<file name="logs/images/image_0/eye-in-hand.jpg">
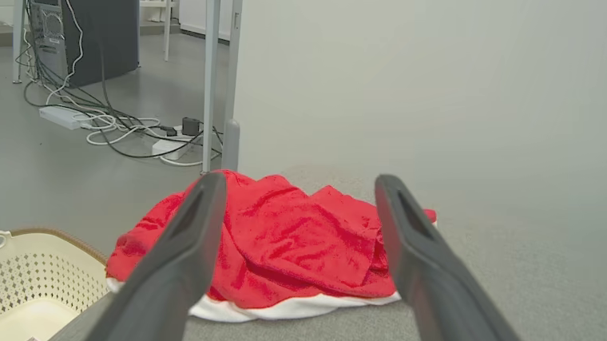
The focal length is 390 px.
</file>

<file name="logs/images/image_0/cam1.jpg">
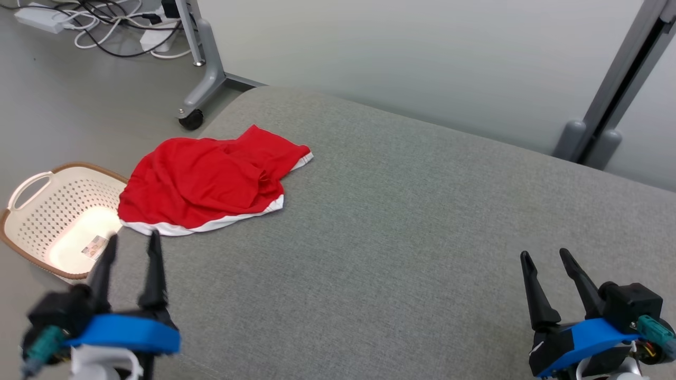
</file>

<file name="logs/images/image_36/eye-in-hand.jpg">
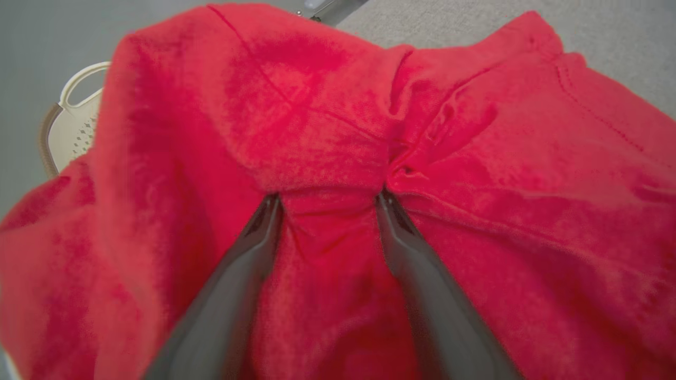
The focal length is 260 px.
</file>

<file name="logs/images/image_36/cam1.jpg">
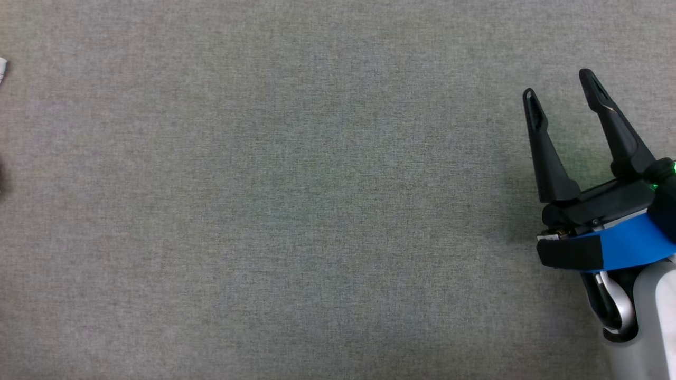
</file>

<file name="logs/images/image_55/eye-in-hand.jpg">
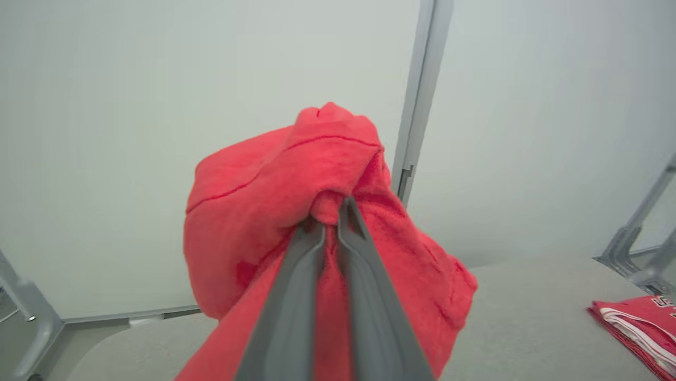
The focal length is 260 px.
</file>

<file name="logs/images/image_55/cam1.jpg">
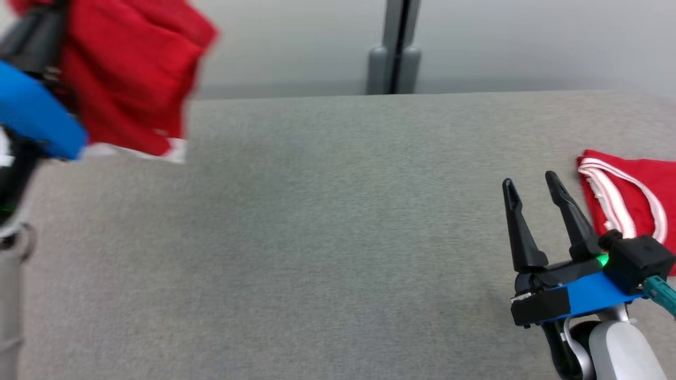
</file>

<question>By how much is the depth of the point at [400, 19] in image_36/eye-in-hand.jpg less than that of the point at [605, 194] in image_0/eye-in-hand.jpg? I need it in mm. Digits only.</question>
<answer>501</answer>
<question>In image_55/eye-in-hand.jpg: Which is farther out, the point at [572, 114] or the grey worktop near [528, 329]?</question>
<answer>point at [572, 114]</answer>
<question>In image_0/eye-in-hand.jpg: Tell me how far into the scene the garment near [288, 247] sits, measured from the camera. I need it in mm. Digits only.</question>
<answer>344</answer>
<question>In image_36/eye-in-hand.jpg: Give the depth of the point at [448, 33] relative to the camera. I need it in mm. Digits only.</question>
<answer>153</answer>
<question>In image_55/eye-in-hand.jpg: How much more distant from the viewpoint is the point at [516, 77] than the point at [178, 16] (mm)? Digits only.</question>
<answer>171</answer>
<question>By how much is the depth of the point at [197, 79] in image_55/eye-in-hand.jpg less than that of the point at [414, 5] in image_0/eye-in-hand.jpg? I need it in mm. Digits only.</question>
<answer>247</answer>
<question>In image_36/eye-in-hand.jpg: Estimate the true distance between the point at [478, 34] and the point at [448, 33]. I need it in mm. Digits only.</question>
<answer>17</answer>
